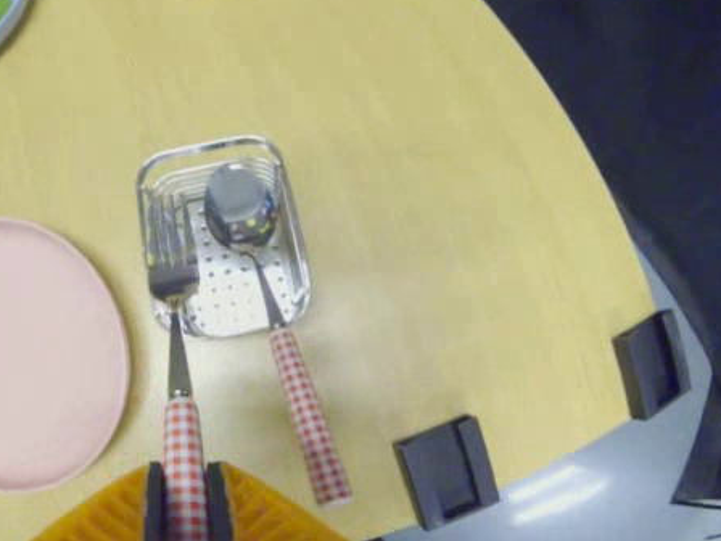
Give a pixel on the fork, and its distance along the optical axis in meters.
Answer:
[179, 363], 0.166 meters

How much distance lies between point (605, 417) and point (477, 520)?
1.308ft

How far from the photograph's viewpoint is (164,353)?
308 millimetres

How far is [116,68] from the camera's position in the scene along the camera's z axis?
336 mm

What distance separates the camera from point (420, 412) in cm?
32.7

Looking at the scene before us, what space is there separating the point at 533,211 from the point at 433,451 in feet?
0.665

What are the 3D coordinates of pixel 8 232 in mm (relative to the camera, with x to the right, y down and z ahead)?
(-227, -27, 283)

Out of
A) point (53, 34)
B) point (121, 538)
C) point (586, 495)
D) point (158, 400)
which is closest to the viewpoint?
point (121, 538)

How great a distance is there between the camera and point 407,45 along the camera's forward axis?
38.0 centimetres

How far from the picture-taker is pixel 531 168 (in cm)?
37.9

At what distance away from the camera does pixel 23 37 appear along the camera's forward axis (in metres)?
0.326

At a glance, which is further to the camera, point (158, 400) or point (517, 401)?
point (517, 401)

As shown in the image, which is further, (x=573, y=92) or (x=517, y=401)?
(x=573, y=92)

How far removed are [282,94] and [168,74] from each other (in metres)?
0.088

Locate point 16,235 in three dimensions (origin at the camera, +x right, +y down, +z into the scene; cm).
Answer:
(-22.2, -2.5, 28.5)

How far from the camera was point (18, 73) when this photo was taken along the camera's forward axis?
32.0 centimetres

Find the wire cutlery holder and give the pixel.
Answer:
(266, 161)

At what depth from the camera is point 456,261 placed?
353 millimetres

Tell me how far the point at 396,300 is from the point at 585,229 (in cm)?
16.8
